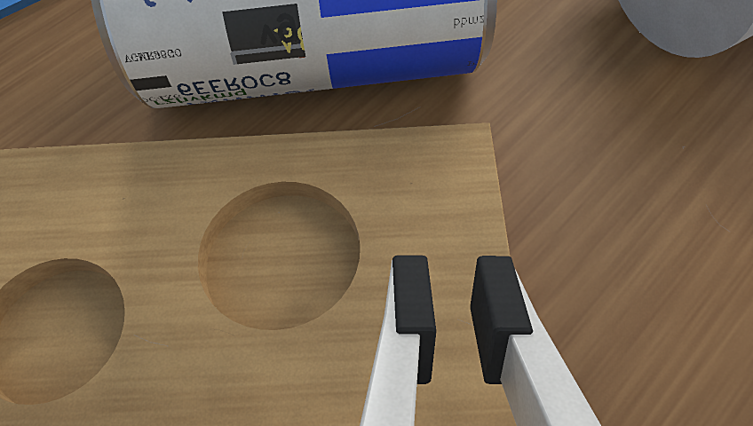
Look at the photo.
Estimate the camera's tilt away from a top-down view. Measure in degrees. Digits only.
28
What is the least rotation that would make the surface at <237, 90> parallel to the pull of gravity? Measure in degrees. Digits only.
17
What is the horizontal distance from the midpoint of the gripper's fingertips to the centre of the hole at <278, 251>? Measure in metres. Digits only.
0.056
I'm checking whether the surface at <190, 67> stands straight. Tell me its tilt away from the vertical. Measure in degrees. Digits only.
10
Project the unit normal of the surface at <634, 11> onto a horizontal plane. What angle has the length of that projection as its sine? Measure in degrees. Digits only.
90
